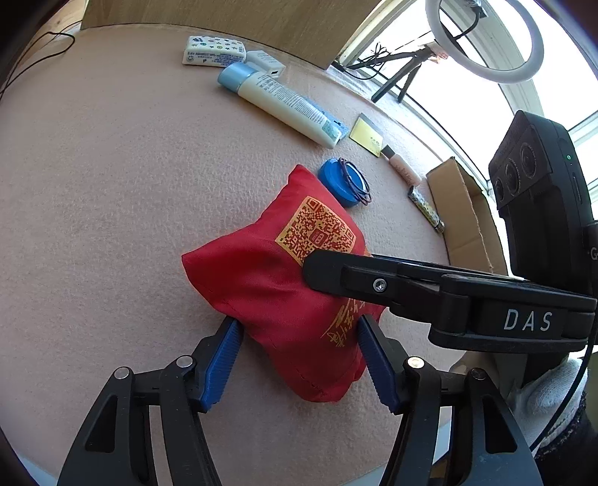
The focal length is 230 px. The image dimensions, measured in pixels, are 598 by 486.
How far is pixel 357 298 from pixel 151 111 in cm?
22.4

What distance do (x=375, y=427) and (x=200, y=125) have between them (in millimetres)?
307

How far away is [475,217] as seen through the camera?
24.5cm

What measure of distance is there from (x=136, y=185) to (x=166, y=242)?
51 mm

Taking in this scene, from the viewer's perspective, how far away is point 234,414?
0.371ft

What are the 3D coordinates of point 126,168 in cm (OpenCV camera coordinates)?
(-12.8, -6.4, 12.5)

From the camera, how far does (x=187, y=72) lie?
7.04 inches

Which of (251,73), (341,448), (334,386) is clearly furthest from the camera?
(251,73)

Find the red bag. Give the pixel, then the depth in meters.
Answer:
[269, 283], 0.101 meters

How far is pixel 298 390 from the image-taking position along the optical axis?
0.352ft

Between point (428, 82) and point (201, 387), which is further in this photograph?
point (428, 82)

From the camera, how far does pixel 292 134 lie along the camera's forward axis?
21.5 cm

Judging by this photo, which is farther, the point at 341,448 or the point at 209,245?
the point at 341,448

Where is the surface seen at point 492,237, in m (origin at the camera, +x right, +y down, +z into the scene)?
(0.381, -0.035, 0.340)

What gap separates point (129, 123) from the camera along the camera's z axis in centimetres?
13.3

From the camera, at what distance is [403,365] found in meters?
0.074

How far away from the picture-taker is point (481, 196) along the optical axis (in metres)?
0.365

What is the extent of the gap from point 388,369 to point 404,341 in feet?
0.487
